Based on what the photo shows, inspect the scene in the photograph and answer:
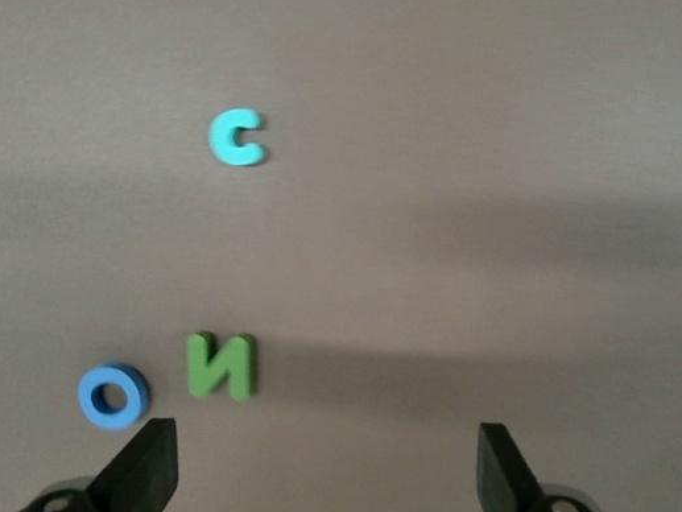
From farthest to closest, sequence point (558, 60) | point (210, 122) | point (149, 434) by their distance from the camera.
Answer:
1. point (210, 122)
2. point (558, 60)
3. point (149, 434)

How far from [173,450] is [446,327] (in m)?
0.141

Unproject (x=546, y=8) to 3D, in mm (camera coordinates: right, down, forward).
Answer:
(91, -109, 220)

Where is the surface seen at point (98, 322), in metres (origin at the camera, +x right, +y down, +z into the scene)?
(-0.124, 0.034, 0.266)

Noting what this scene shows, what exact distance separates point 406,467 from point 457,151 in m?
0.161

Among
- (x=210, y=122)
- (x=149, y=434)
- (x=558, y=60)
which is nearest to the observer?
(x=149, y=434)

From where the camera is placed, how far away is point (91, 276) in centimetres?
26.2

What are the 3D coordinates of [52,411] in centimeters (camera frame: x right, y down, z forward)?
(-15.4, 8.3, 27.8)

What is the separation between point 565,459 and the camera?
9.97 inches

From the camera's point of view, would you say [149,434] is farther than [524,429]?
No

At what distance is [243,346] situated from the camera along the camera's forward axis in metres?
0.255

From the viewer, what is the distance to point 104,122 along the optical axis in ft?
0.816

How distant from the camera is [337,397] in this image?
26.0 cm

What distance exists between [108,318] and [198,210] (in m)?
0.075

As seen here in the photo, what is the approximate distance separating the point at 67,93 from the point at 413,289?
0.627 feet

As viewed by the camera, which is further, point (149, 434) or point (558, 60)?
point (558, 60)

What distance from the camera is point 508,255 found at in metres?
0.240

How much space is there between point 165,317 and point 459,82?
183mm

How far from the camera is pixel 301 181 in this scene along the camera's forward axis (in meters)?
0.244

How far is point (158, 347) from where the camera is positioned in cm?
26.5

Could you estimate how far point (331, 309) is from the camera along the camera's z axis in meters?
0.252

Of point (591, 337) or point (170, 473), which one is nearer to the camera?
point (170, 473)

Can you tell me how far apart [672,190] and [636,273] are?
1.62 inches
